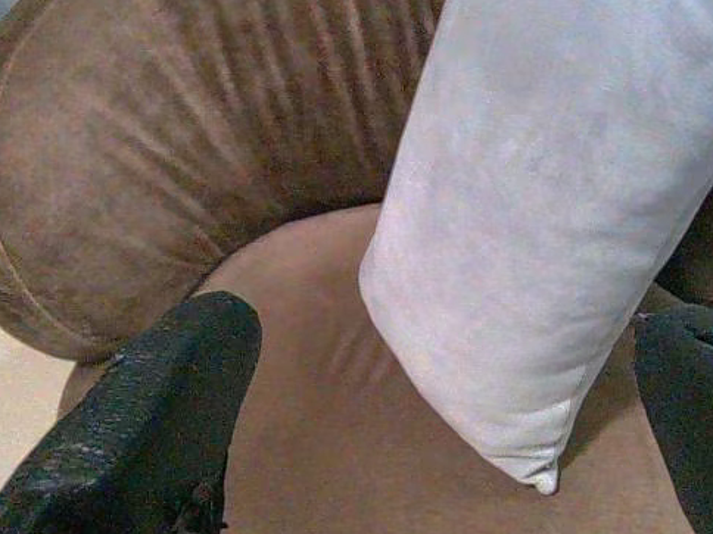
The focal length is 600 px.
Range to the spot at pixel [260, 152]? Roughly is fine.
=> ~71 cm.
Range to the spot at pixel [139, 153]? Roughly is fine.
=> ~66 cm.
Range to the spot at pixel [46, 249]? Roughly is fine.
=> ~61 cm.
Range to the spot at pixel [592, 186]? Roughly is fine.
=> ~33 cm.
Range to the spot at pixel [53, 293]? Roughly is fine.
=> ~62 cm.
Range to the spot at pixel [709, 440]? Roughly is fine.
=> ~8 cm.
